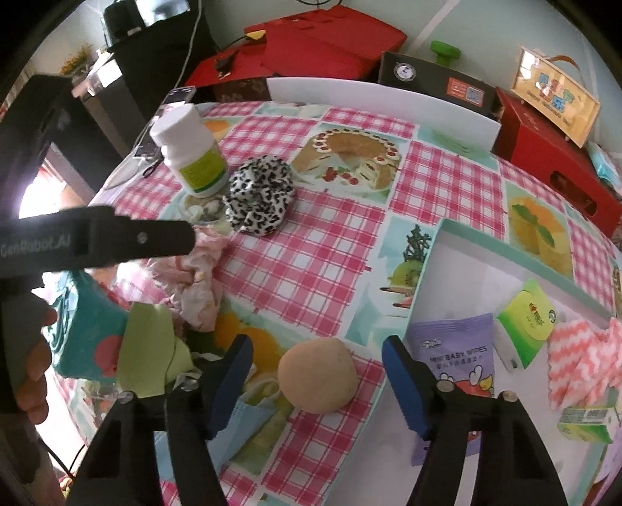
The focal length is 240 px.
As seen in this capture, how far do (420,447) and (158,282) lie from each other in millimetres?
225

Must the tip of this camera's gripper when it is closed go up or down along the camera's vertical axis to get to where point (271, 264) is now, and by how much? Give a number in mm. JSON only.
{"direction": "up", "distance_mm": 45}

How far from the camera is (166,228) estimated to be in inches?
3.78

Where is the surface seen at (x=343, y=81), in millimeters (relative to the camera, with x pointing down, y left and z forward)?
(-304, -44, 284)

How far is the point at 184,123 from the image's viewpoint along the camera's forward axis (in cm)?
15.7

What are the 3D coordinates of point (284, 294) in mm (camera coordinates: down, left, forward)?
(15, 23, 178)

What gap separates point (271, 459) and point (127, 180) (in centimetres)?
44.6

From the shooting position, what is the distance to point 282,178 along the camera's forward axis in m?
0.207

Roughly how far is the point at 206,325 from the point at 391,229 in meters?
0.166

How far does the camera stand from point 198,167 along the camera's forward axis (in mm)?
199

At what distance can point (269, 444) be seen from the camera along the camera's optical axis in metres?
0.132

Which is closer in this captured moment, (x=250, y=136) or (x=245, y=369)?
(x=245, y=369)

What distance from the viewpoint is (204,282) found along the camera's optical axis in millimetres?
164

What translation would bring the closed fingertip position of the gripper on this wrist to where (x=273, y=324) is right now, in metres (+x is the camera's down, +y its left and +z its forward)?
(0.000, 0.032, 0.039)

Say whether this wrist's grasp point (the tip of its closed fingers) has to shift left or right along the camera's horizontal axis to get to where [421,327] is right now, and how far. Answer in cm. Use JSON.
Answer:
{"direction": "right", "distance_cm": 6.8}

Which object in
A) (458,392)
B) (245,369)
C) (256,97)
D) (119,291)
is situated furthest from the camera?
(256,97)

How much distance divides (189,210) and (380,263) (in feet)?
0.691

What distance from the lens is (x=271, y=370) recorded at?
154 millimetres

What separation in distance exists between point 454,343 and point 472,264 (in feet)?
0.251

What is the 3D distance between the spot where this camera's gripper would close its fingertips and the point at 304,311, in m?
0.044

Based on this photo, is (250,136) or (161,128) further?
(250,136)

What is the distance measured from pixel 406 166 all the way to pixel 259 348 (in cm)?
22.5

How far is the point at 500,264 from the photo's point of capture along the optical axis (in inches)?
6.21

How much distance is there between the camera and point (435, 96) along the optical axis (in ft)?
0.796

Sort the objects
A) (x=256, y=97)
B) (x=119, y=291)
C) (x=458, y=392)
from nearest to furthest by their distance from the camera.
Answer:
(x=458, y=392) < (x=119, y=291) < (x=256, y=97)

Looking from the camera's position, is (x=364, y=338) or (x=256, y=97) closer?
(x=364, y=338)

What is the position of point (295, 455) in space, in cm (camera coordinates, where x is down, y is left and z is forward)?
(12.1, 1.3, 12.7)
